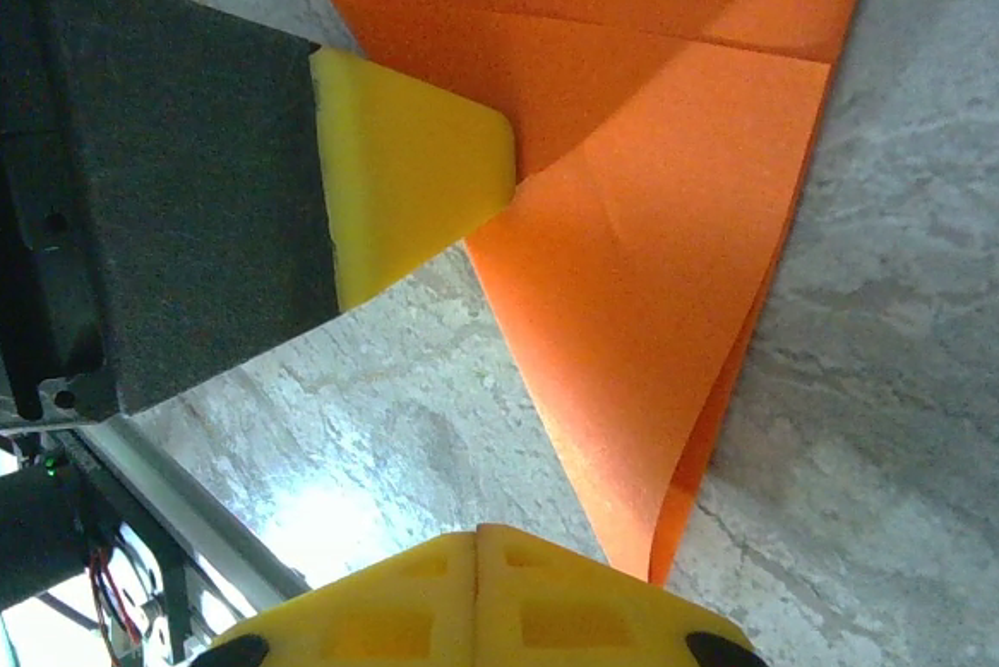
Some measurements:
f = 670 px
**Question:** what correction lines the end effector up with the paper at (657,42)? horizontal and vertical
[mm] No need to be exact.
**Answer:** Move 25 mm right and 66 mm up to align with the paper.

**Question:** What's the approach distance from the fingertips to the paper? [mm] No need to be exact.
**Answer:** 30 mm from the fingertips.

